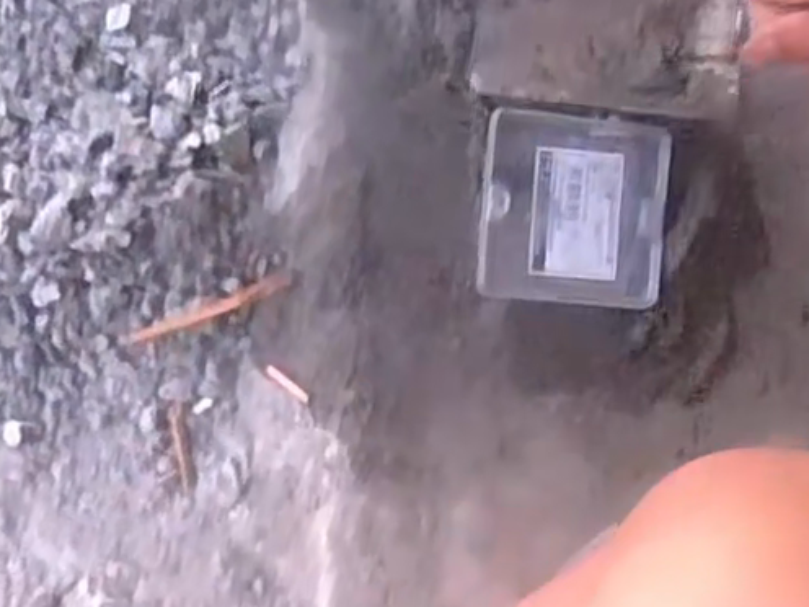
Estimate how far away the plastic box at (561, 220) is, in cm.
56.4
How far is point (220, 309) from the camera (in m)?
0.55
